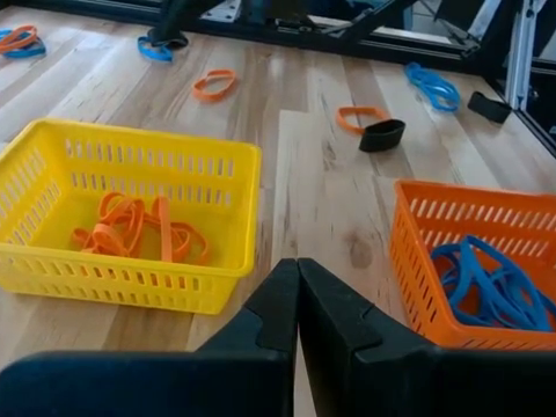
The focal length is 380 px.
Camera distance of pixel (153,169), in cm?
26.1
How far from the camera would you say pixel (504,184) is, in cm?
37.4
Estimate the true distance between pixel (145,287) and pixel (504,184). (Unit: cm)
35.0
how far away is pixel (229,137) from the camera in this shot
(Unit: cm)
36.5
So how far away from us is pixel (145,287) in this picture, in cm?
19.1
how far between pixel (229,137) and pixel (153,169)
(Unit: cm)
11.9
